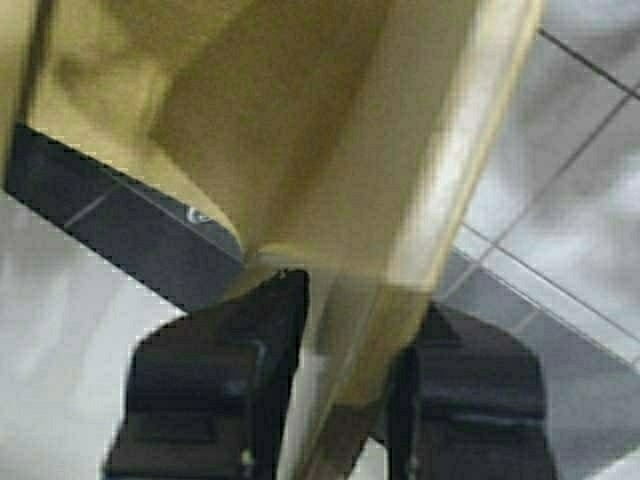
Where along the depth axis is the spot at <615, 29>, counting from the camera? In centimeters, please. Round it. 75 cm
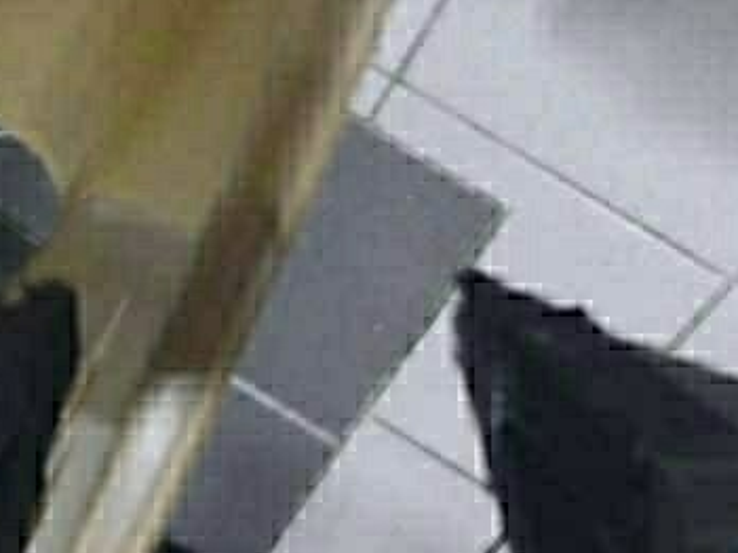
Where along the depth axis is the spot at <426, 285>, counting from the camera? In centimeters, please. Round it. 102 cm
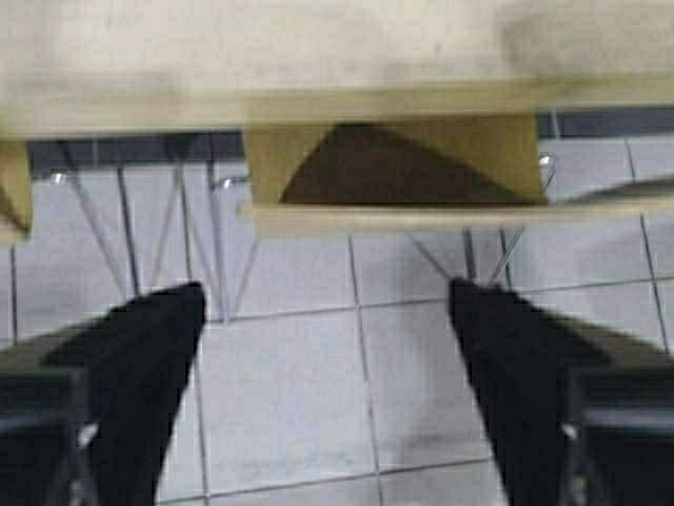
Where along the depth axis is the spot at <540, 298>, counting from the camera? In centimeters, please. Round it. 117 cm
